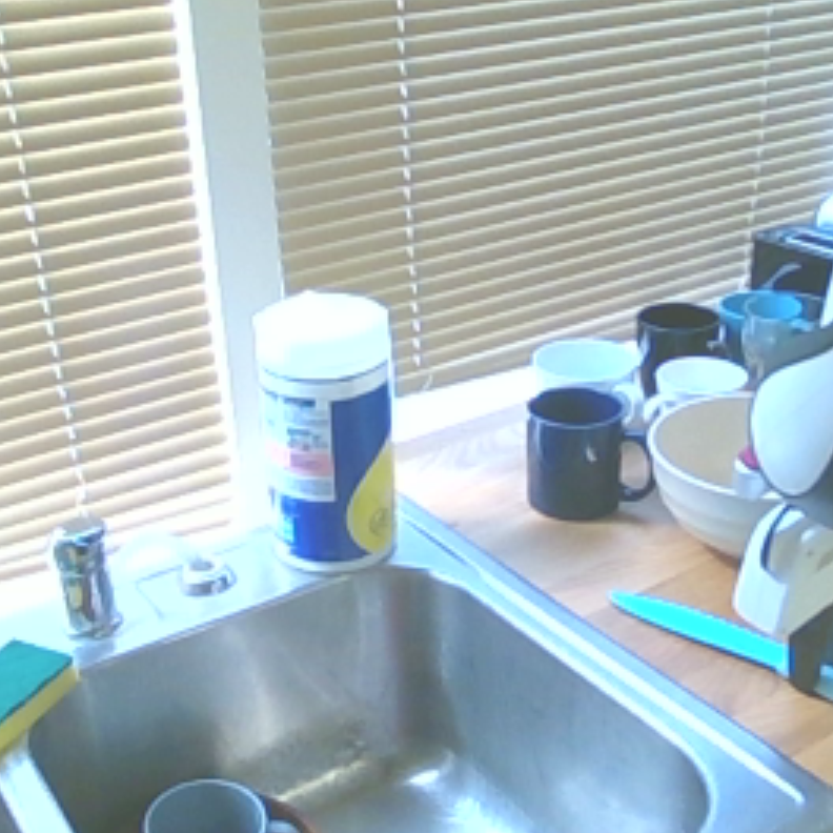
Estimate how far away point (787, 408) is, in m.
0.63
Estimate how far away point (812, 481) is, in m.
0.62
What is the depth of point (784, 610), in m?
0.75
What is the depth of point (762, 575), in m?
0.75
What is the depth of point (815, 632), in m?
0.82
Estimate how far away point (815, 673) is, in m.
0.85
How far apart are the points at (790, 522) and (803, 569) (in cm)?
2.9
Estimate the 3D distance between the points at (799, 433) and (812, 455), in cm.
1.2
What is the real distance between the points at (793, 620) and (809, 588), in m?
0.02
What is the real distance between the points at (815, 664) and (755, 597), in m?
0.12
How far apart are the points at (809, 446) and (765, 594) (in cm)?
16.7
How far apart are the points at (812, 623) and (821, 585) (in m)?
0.06
